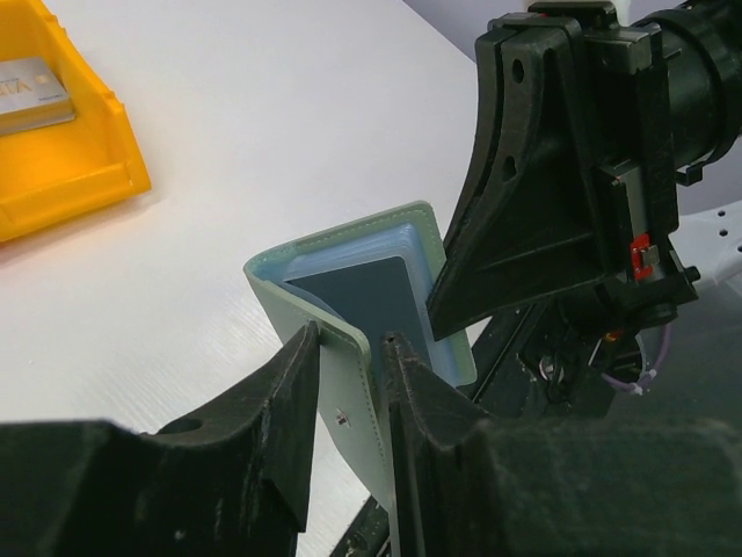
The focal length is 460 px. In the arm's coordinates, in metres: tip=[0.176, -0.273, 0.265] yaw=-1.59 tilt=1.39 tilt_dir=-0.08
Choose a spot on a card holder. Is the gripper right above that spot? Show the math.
Card holder: at (359, 277)
Going straight down, the gripper lands at: (259, 454)
Gap right in the picture ≈ 0.007 m
Gap up in the picture ≈ 0.036 m
Picture right, in the arm's axes = (cos(yaw), sin(yaw)) = (cos(-1.59), sin(-1.59)) = (-0.019, -1.000)
Picture up, in the arm's axes = (-sin(yaw), cos(yaw)) = (1.000, -0.019)
Move = gap right × picture right + gap up × picture up = 0.007 × (-0.019, -1.000) + 0.036 × (1.000, -0.019) = (0.036, -0.008) m
Target = tip + move = (0.176, -0.273) + (0.036, -0.008) = (0.212, -0.281) m
Distance to move = √(0.036² + (-0.008)²) = 0.037 m
Lined up (within 0.02 m)? 0.037 ≥ 0.02, so no
